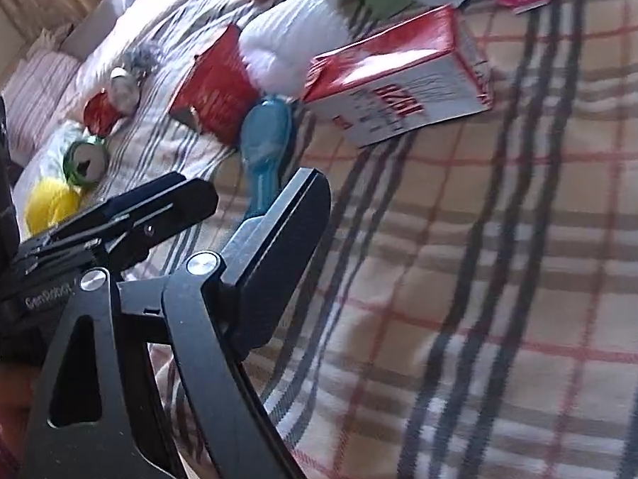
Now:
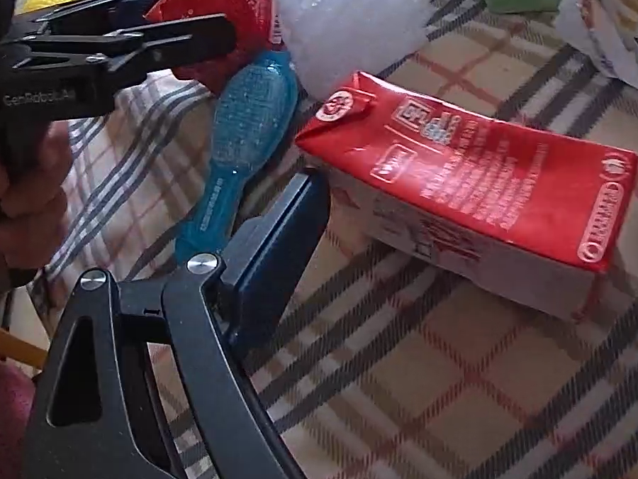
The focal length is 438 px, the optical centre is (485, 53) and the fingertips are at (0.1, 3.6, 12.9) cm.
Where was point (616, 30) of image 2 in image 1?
out of view
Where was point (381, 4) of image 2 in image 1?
[318, 28]
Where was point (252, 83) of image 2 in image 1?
[259, 115]
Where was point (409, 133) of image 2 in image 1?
[351, 62]
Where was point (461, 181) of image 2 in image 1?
[385, 62]
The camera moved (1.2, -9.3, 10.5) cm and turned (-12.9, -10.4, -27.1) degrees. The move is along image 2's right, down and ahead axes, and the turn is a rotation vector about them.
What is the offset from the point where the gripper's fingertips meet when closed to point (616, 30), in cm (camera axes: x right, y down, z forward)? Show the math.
In image 1: out of view, so can't triangulate
Estimated depth ~ 12.6 cm
Right of the camera = (x - centre x) * depth / focal length = (616 - 485) * 12.6 / 438 = 3.8 cm
Down from the camera = (y - centre y) * depth / focal length = (30 - 53) * 12.6 / 438 = -0.7 cm
Offset = (right, down, depth) - fingertips = (3.8, -0.7, 12.6) - (0.1, 3.6, 12.9) = (3.7, -4.3, -0.3) cm
Between the fingers? no
